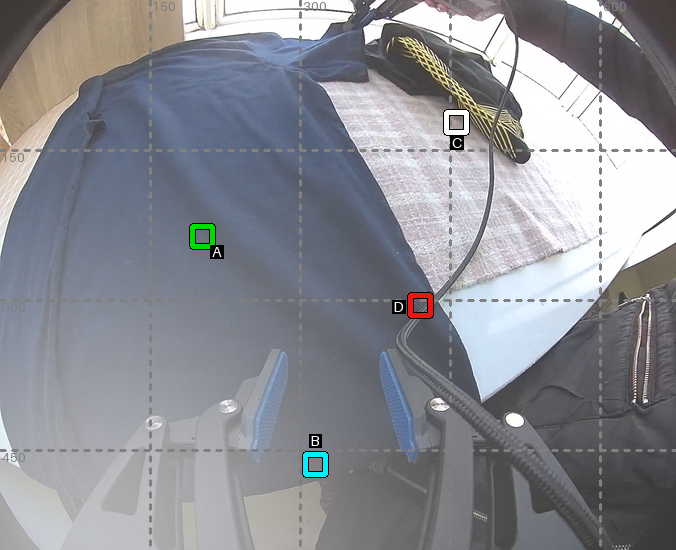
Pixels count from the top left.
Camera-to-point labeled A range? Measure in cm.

13.5 cm

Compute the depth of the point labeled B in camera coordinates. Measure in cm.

11.2 cm

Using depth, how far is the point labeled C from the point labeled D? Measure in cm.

24.3 cm

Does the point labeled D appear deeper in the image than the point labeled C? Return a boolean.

false

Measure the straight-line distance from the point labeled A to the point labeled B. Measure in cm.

14.0 cm

